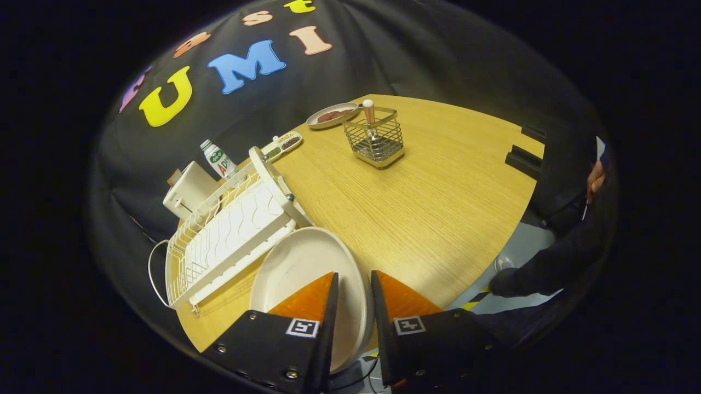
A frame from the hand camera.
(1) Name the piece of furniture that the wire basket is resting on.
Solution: A wooden table
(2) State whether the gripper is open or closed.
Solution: Slightly open
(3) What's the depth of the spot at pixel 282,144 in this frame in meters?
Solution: I'd estimate 0.551 meters.
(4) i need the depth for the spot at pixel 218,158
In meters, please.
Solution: That's 0.368 meters.
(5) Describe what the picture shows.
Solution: A fisheye view shows a gripper with orange-and-black fingers over a wooden table holding a white dish rack, a wire basket and dishes, with colorful letters on a dark backdrop behind it.
